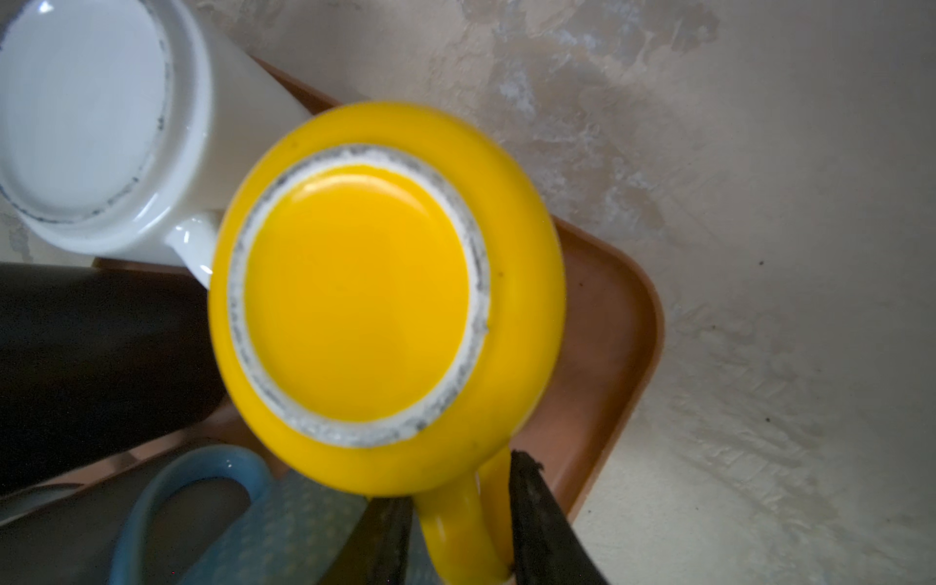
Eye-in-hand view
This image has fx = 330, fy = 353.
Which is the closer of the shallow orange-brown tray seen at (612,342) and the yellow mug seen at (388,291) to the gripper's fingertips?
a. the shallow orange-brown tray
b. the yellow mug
b
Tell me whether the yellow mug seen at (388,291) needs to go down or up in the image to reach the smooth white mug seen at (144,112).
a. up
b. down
a
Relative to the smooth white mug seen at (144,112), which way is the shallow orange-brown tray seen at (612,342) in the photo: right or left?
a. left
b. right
b
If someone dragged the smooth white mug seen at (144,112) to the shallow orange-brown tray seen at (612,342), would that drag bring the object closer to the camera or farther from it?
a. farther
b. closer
a
